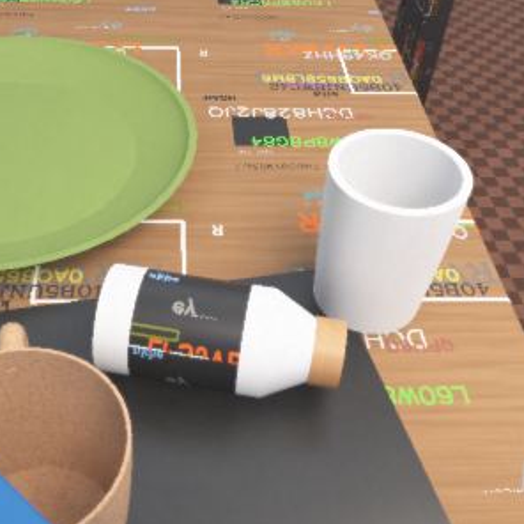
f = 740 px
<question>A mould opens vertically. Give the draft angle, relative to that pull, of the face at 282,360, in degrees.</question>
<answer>Around 27 degrees.</answer>
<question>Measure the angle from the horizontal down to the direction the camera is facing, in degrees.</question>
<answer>Around 44 degrees.</answer>
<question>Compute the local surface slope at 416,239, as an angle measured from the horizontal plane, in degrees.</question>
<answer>Around 88 degrees.</answer>
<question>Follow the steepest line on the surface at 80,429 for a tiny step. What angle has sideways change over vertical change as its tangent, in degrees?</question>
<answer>Around 6 degrees.</answer>
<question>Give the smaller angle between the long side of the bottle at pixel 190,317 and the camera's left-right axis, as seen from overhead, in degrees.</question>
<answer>Around 7 degrees.</answer>
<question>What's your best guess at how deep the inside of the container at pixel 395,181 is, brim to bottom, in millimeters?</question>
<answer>Around 73 millimeters.</answer>
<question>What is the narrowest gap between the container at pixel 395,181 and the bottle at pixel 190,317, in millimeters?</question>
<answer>Around 22 millimeters.</answer>
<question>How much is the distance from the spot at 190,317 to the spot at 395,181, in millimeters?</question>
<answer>Around 130 millimeters.</answer>
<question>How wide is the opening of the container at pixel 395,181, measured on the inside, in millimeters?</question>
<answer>Around 55 millimeters.</answer>
